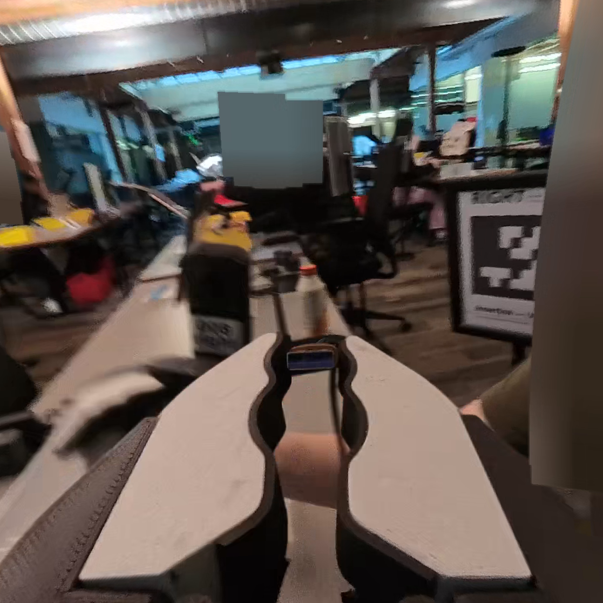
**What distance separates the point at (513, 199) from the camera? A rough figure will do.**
Depth: 30in.

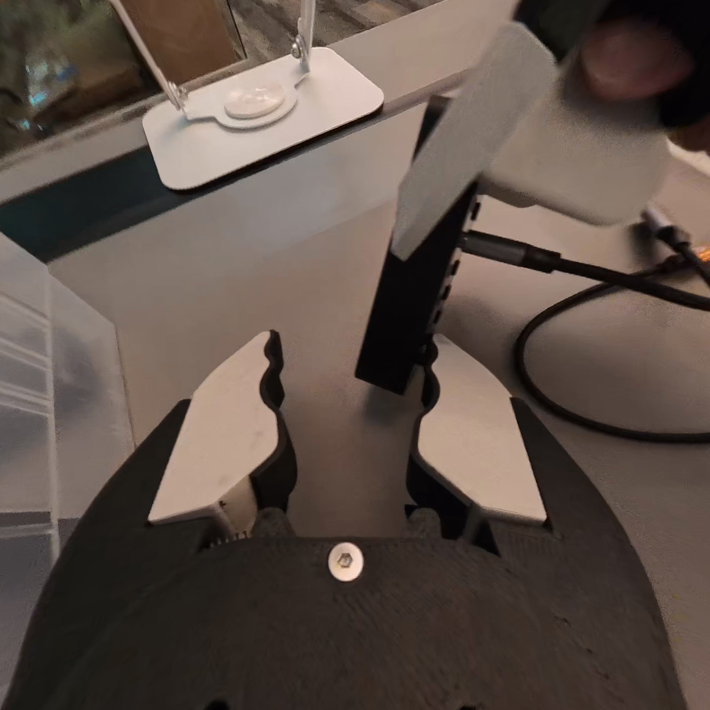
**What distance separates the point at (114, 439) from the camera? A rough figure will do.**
Depth: 6in.

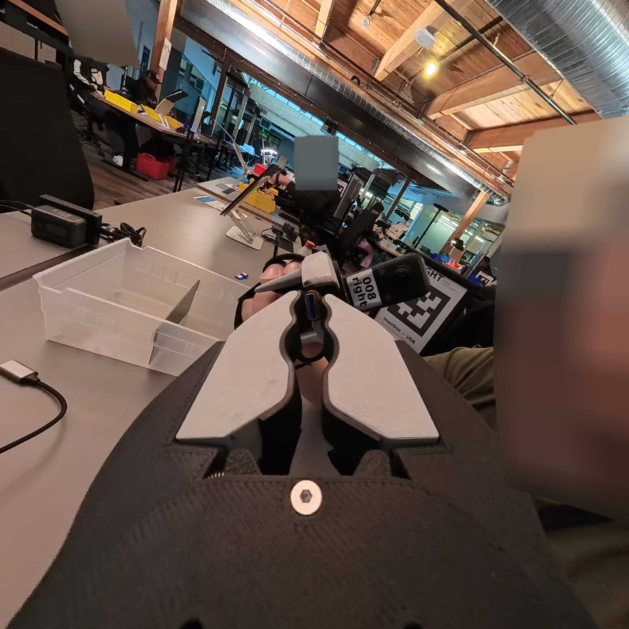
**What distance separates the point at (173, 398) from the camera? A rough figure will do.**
Depth: 3in.

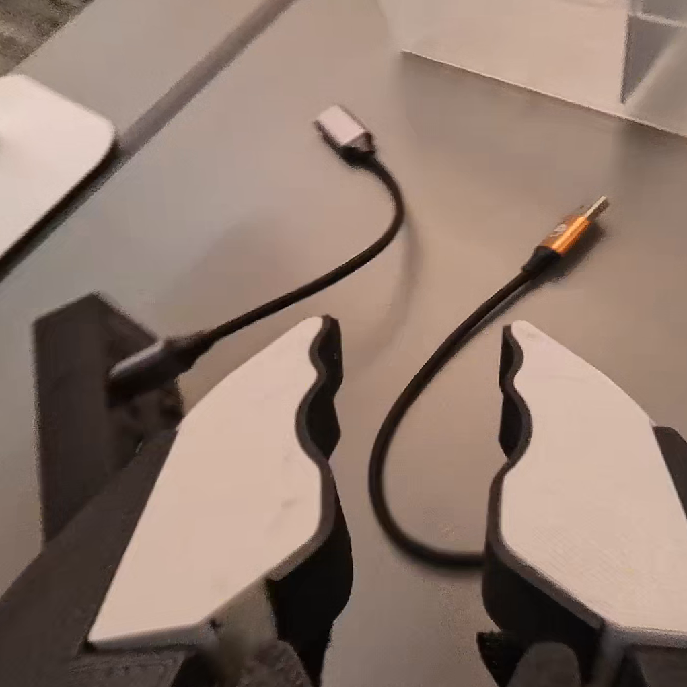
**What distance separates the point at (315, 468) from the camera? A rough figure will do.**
Depth: 3in.

